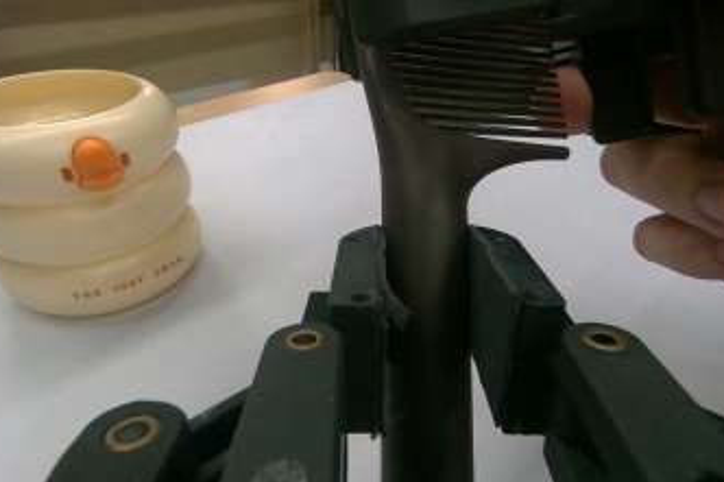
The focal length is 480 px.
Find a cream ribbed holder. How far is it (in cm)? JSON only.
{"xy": [51, 140], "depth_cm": 18.6}
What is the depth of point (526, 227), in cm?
32.4
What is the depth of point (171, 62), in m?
1.457
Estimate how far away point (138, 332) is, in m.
0.235
